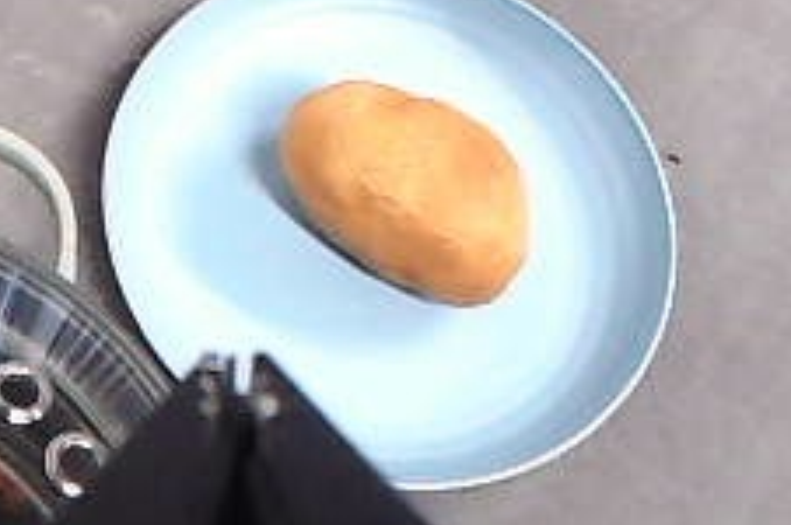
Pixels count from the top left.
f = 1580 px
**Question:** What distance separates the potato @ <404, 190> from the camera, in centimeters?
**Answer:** 51.1 centimeters

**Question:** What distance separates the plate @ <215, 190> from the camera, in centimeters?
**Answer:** 56.1 centimeters

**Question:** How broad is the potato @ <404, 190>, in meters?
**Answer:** 0.062 meters

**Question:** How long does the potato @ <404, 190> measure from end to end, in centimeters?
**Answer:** 9.0 centimeters

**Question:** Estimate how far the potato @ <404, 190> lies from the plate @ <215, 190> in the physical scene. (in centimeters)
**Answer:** 7.9 centimeters

